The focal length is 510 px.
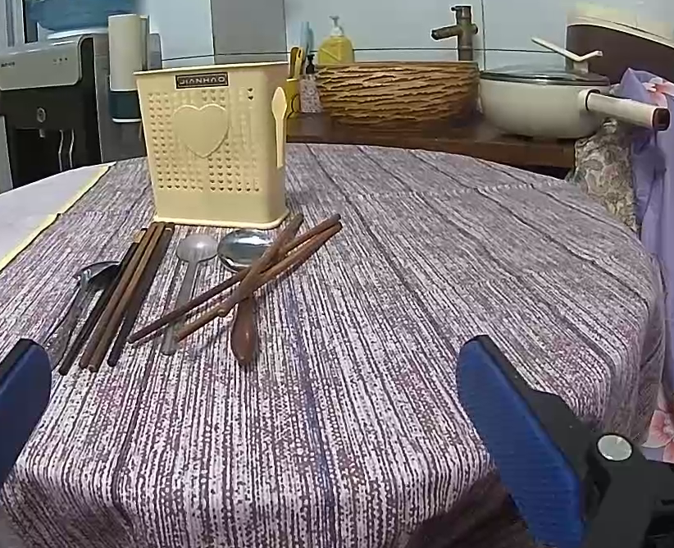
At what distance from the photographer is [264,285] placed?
35.8cm

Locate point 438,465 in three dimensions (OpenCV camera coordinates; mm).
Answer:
(44, 81, 200)

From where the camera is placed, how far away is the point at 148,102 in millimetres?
437

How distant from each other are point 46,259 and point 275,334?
0.241 metres

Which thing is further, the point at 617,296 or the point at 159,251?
the point at 159,251

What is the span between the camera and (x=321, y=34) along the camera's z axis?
4.433 ft

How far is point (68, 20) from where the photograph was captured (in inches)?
36.41

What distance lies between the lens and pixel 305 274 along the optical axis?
37.7cm

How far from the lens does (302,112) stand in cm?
132.1

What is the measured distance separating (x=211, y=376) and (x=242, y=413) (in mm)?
36

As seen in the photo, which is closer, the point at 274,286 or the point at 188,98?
the point at 274,286

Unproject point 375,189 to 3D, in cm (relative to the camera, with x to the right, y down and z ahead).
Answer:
(4.7, -9.8, 59.1)

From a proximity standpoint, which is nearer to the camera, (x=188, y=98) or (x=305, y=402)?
(x=305, y=402)

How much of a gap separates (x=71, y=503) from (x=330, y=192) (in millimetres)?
459

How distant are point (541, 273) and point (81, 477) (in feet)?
1.081

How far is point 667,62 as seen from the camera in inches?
35.09

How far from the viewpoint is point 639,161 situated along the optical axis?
0.761m

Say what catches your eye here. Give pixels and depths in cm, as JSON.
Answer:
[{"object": "table", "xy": [539, 243], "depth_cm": 42.8}]
